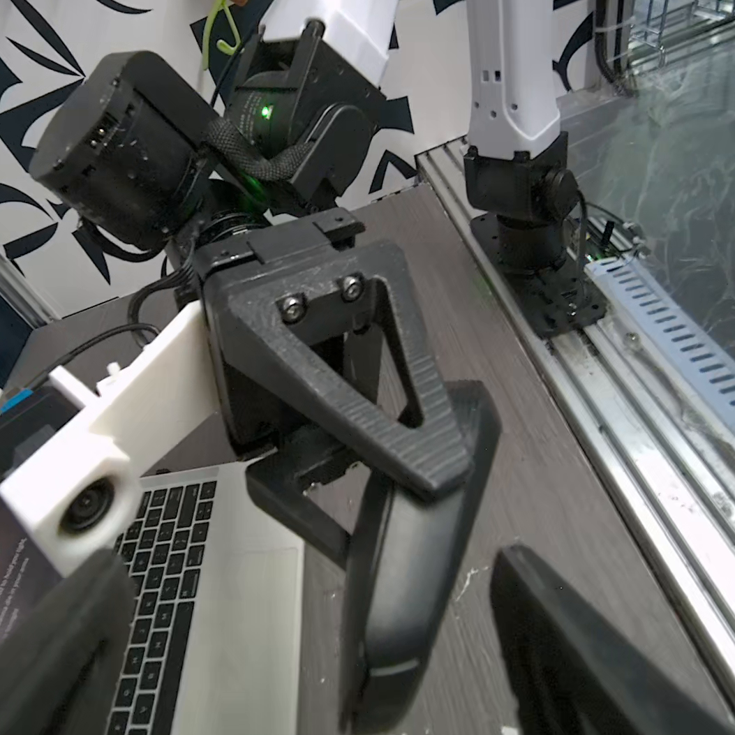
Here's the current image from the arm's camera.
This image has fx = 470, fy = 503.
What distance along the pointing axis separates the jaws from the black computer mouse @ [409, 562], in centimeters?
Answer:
0.8 cm
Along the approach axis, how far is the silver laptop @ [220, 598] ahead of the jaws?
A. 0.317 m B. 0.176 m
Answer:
B. 0.176 m
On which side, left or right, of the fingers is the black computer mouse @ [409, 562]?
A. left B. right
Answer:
B. right
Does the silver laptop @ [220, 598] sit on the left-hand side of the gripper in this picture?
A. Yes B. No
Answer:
A. Yes
